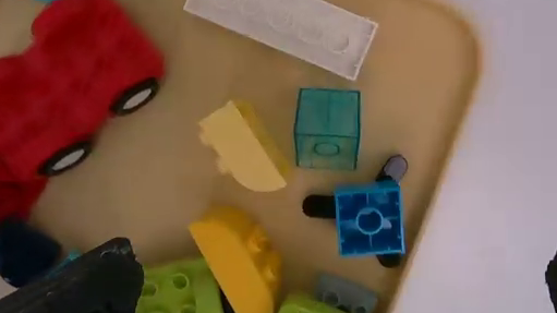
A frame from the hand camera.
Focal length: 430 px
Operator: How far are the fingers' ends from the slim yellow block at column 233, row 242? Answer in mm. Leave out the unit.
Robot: 126
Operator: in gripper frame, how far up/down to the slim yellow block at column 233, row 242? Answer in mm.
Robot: 75 down
